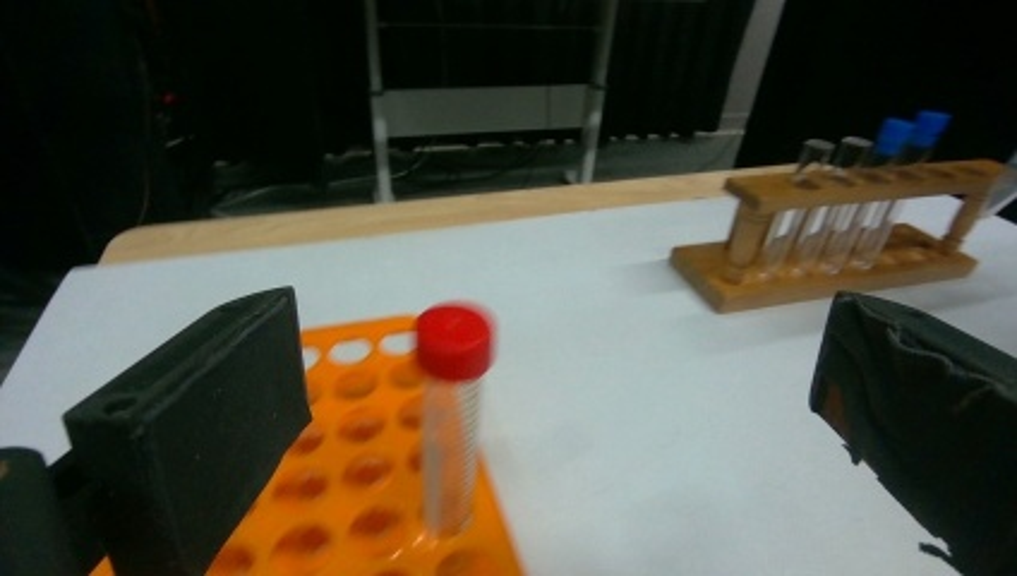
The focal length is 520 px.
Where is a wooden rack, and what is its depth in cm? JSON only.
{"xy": [919, 258], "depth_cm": 40.7}
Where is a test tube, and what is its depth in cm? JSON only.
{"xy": [454, 325], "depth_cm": 13.3}
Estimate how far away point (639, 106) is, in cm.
243.8
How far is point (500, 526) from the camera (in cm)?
16.8
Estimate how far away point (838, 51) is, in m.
1.247
